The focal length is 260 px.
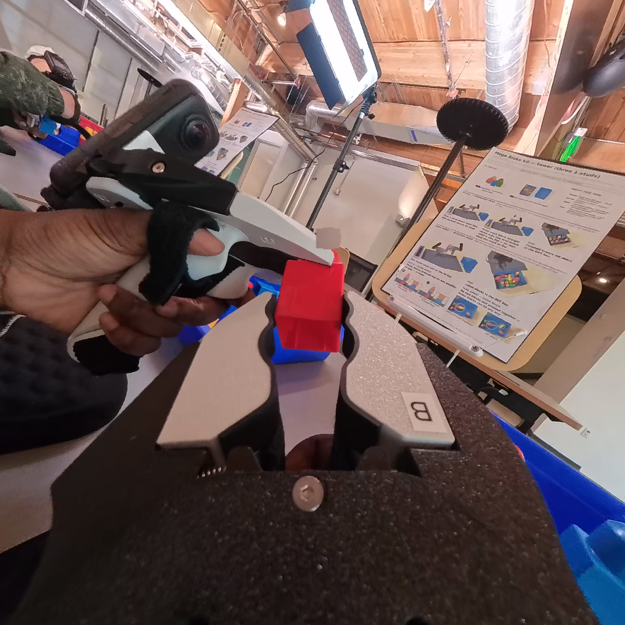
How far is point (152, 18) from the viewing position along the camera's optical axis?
4.68 metres

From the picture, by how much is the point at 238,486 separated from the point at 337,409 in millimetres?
38

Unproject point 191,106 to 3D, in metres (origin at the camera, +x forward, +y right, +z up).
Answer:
(0.177, -0.082, 0.140)

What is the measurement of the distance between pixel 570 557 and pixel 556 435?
15.847ft

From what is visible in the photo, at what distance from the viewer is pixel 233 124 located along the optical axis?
1.24 metres

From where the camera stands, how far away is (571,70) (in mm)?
1676

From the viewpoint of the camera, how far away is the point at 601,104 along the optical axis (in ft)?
8.70

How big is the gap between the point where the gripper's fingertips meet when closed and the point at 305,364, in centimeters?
32.2

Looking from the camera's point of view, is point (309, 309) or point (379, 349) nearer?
point (379, 349)

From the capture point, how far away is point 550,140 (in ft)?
8.38

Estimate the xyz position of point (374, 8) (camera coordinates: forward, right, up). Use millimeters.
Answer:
(2955, 695, 3421)

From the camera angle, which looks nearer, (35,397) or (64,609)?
(64,609)

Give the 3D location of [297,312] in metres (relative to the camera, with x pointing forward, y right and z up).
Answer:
(0.122, -0.007, 0.000)

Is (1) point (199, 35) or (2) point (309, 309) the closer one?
(2) point (309, 309)

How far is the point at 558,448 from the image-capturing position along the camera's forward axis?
11.427ft

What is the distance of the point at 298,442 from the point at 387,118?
165.30 inches

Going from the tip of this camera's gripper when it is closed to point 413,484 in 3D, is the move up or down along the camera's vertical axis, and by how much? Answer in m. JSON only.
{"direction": "down", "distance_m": 0.042}

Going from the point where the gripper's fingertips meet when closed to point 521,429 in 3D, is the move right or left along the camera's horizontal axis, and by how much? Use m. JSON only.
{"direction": "right", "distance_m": 1.306}

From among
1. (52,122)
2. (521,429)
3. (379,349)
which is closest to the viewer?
(379,349)

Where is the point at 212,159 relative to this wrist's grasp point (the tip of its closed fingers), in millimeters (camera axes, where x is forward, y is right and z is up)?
(1005, -438, 663)

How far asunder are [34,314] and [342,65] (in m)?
1.10

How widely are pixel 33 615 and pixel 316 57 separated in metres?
1.24

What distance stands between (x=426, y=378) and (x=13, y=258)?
19.4 cm

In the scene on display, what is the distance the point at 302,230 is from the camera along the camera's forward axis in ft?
0.43

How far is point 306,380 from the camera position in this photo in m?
0.40

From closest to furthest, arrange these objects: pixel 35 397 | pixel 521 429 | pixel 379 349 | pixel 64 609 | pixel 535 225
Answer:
pixel 64 609
pixel 379 349
pixel 35 397
pixel 535 225
pixel 521 429

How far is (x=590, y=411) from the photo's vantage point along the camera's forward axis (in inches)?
131.66
